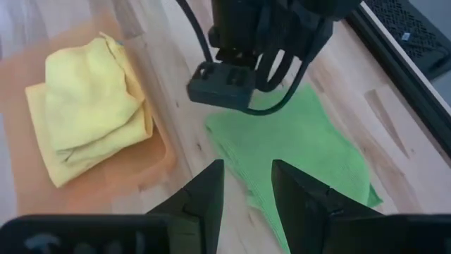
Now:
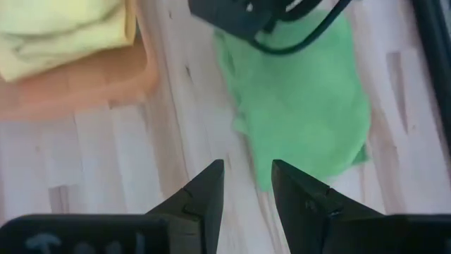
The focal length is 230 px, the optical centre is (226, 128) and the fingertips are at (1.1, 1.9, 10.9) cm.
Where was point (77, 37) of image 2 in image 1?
[109, 140]
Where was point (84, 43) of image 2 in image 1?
[115, 143]
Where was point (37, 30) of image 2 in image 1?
[80, 142]
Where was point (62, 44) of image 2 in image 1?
[98, 148]
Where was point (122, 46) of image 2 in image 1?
[144, 139]
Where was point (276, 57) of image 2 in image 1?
[260, 123]
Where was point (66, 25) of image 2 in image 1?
[101, 133]
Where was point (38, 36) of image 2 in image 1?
[80, 146]
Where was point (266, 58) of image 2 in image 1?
[251, 128]
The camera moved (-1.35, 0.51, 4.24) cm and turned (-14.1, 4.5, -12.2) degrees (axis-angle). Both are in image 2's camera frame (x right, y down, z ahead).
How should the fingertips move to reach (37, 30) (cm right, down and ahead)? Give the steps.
Same point in image 1: (80, 142)
Lens distortion: small, but the shift is too small to rely on once the turn is undone
Depth by eye ~ 23.2 cm
Right of the camera ~ -19.3 cm
Down from the camera ~ -10.0 cm
From the fingertips = (right, down, depth) - fingertips = (-19.3, -10.0, 23.2) - (1.1, 1.9, 10.9) = (-20.4, -11.9, 12.3) cm
Would closing now pinch that exact spot? no
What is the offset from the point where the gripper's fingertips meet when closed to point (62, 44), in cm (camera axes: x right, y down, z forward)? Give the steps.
Same point in image 1: (98, 148)
Lens distortion: small, but the shift is too small to rely on once the turn is undone
Depth by eye ~ 24.1 cm
Right of the camera ~ -17.5 cm
Down from the camera ~ -8.9 cm
From the fingertips = (right, down, depth) - fingertips = (-17.5, -8.9, 24.1) - (1.1, 1.9, 10.9) = (-18.6, -10.8, 13.2) cm
Would closing now pinch that exact spot? no
